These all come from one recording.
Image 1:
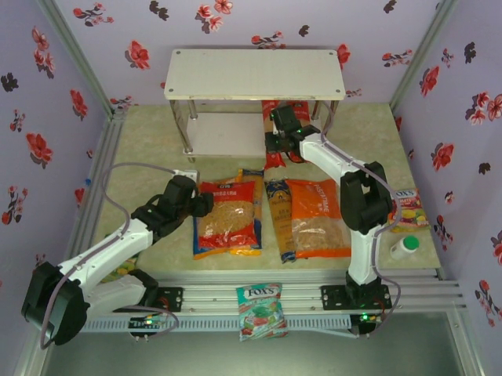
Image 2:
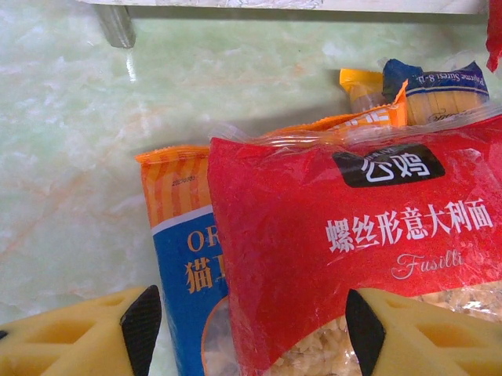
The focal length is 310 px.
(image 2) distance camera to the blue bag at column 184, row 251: 16.5 centimetres
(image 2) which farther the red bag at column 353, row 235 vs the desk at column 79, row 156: The desk
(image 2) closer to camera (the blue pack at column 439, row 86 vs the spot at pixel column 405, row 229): The spot at pixel column 405, row 229
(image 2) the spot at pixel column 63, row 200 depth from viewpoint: 20.7 centimetres
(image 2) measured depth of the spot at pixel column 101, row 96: 23.6 centimetres
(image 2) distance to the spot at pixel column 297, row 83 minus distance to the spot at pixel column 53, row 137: 4.4 centimetres
